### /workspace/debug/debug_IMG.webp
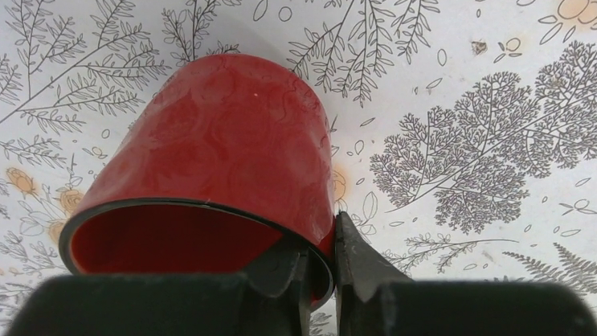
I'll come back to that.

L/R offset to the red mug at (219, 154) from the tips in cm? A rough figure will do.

3 centimetres left.

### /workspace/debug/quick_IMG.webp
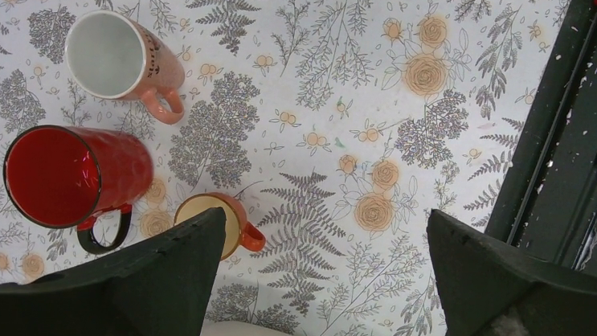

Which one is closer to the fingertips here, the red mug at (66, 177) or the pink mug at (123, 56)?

The pink mug.

